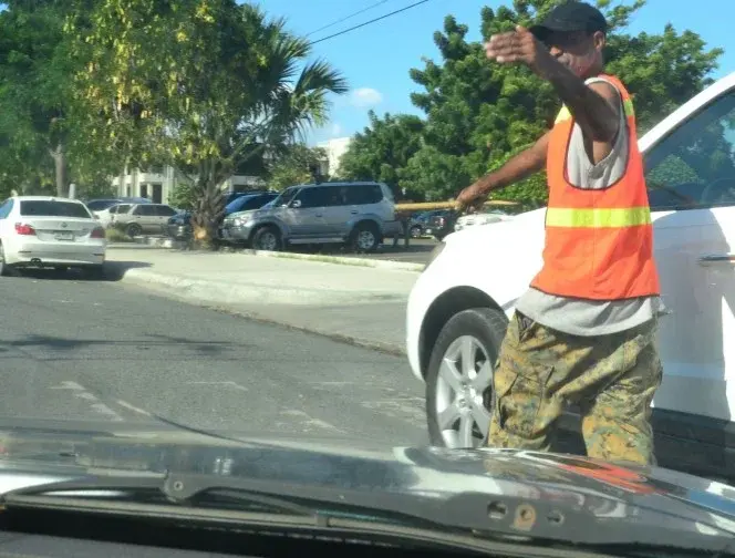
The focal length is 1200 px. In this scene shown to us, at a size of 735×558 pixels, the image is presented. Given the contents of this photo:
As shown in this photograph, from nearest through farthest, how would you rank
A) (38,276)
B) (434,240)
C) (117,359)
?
(117,359), (38,276), (434,240)

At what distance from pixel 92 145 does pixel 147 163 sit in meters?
1.20

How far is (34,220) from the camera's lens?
1905cm

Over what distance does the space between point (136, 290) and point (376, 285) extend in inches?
141

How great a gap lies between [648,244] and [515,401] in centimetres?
69

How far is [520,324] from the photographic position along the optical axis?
4.06 meters

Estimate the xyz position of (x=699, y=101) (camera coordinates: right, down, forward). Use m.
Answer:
(1.30, -0.70, 4.69)

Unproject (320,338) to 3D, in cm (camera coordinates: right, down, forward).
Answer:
(-47, 59, 1195)

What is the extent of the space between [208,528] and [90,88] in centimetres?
2315

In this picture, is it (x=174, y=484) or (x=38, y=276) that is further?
(x=38, y=276)

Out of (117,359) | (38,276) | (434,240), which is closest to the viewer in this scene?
(117,359)

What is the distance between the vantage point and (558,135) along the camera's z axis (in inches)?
155

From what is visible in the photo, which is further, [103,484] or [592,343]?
[592,343]

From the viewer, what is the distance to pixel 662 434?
443cm

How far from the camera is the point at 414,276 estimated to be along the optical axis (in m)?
18.6

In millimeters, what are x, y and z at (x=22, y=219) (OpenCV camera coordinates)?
(-5501, -945, 19078)

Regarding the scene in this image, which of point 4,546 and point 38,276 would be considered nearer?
point 4,546

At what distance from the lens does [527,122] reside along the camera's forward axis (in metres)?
33.1

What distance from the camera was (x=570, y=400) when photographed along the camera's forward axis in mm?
3982

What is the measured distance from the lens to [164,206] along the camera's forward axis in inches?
1693

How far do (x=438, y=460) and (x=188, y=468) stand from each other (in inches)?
24.4

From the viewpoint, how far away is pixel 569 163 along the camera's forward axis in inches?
152

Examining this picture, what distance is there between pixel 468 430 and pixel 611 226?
168cm
